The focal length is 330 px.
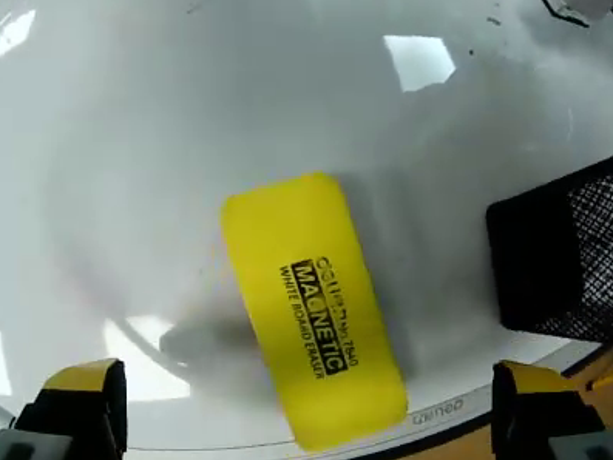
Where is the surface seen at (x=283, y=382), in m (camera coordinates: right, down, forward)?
(-0.009, 0.059, 0.117)

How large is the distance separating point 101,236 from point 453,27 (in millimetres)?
256

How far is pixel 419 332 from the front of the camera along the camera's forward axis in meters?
0.148

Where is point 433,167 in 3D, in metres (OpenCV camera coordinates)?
(0.067, -0.033, 0.161)

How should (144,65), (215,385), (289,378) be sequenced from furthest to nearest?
(144,65) > (215,385) > (289,378)

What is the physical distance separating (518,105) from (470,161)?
0.067 metres

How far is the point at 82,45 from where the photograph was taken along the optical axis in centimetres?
16.0

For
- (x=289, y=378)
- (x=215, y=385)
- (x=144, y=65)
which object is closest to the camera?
(x=289, y=378)

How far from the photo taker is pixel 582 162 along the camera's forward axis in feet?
0.565

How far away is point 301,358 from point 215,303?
5.0 centimetres

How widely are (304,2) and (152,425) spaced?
0.860 feet

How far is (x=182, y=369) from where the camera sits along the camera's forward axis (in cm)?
13.8

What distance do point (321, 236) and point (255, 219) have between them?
2.6 centimetres

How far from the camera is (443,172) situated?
0.161 metres

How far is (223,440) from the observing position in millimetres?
134

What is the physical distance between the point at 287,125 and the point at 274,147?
1.4 centimetres

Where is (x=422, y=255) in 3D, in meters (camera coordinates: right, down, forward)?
(0.057, 0.013, 0.154)

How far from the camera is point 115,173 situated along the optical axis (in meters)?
0.149

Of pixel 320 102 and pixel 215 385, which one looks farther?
pixel 320 102

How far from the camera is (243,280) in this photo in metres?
0.122

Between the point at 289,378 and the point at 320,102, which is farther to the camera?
the point at 320,102

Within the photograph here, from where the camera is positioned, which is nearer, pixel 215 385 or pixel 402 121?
pixel 215 385

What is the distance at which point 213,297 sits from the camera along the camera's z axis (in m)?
0.144
